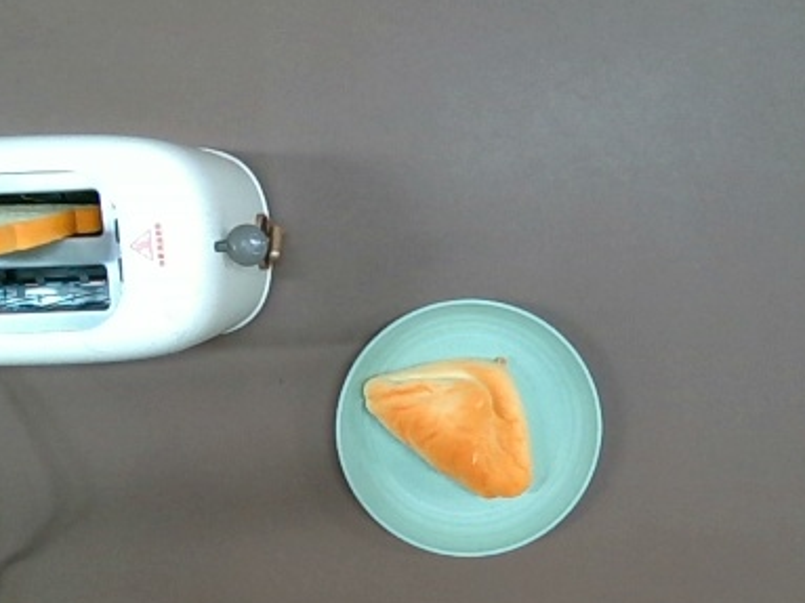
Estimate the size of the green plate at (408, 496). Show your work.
Actual size ≈ 20.0 cm
Edge pixels: (337, 428), (600, 428)
Size in pixels = 600 − 337 = 263 px
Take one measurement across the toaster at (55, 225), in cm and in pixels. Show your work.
Actual size ≈ 12.6 cm
Edge pixels: (53, 138), (59, 363)
Size in pixels = √((59 − 53)² + (363 − 138)²) = 225 px
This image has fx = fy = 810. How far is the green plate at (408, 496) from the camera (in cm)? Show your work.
Depth = focal length × actual size ÷ size in pixels = 810 × 20.0 ÷ 263 = 61.6 cm
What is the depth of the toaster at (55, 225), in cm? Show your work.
Depth = focal length × actual size ÷ size in pixels = 810 × 12.6 ÷ 225 = 45.4 cm
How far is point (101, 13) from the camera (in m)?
0.587
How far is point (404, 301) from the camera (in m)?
0.619
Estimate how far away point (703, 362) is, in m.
0.622
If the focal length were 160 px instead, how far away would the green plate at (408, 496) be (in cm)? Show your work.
Depth = focal length × actual size ÷ size in pixels = 160 × 20.0 ÷ 263 = 12.2 cm
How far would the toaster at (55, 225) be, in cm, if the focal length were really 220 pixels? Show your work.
Depth = focal length × actual size ÷ size in pixels = 220 × 12.6 ÷ 225 = 12.3 cm
